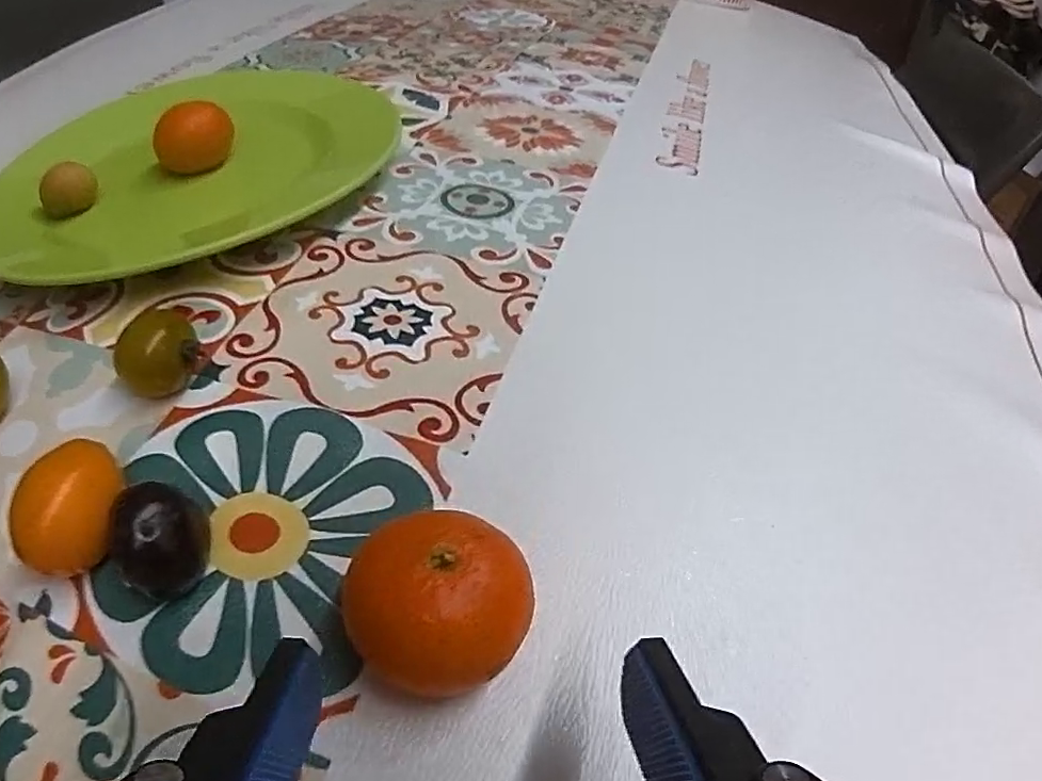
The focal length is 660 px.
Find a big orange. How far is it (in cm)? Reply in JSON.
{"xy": [437, 602], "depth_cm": 12.5}
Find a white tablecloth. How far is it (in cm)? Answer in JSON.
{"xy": [835, 379], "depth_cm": 21.8}
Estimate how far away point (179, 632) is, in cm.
14.6
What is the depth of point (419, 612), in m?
0.12
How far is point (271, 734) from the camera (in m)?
0.09
